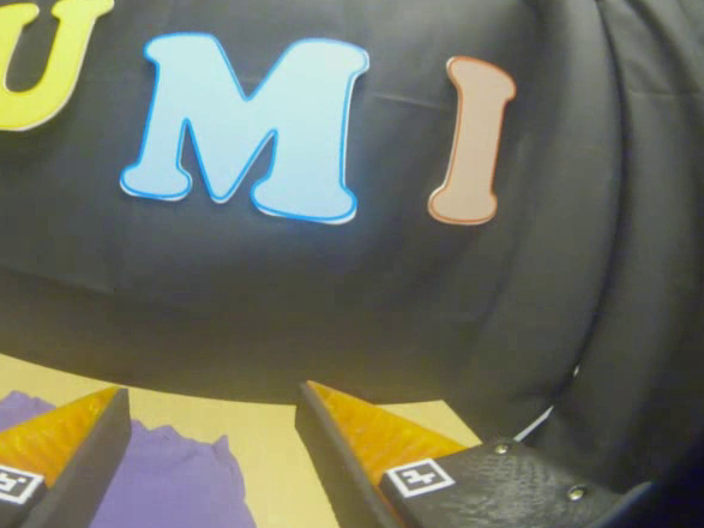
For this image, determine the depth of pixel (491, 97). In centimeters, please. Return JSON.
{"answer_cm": 58.3}
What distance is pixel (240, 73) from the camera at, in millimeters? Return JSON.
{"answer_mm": 479}
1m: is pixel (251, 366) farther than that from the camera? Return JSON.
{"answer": false}
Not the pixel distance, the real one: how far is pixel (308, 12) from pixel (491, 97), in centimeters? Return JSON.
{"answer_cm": 34.1}
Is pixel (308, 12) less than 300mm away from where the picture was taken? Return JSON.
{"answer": false}
